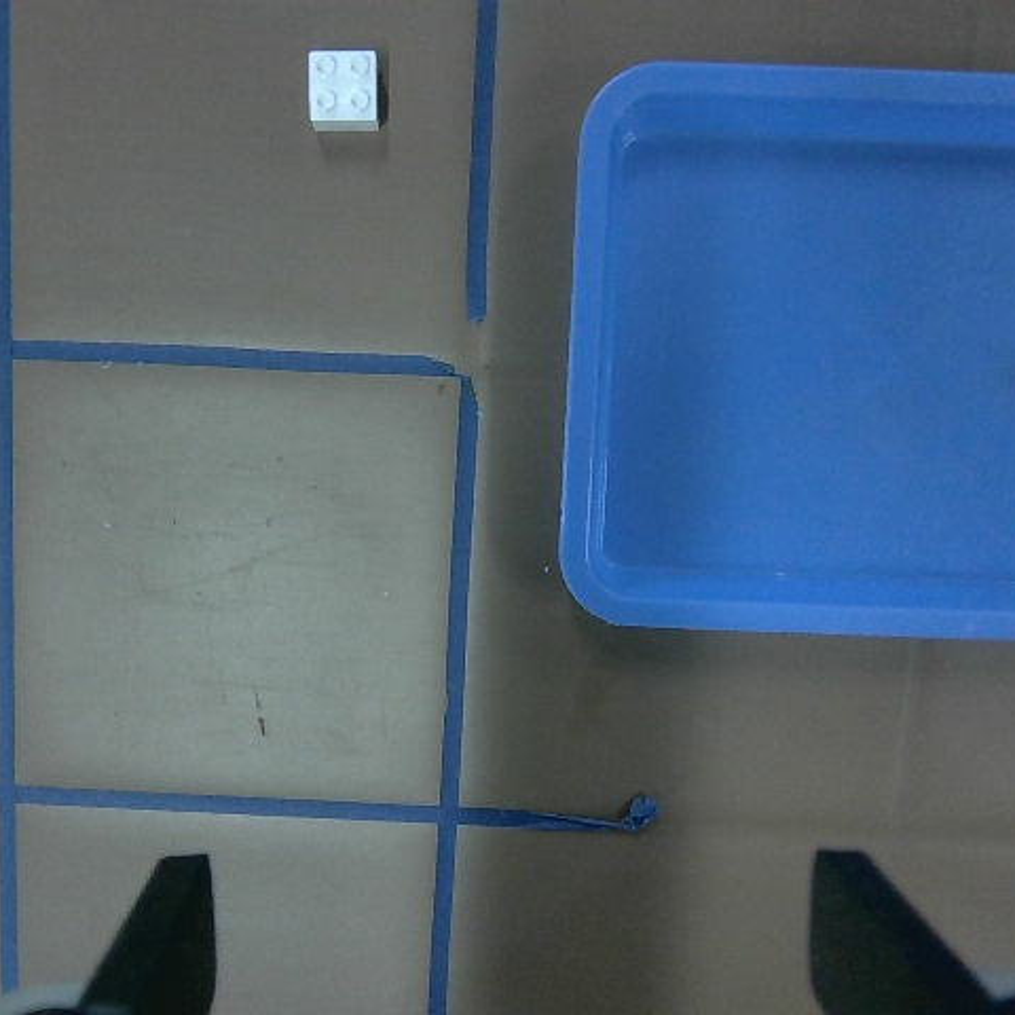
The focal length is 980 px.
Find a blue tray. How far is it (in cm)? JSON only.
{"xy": [842, 381], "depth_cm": 49.9}
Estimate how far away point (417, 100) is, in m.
0.490
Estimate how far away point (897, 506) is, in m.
0.507
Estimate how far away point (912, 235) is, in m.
0.489
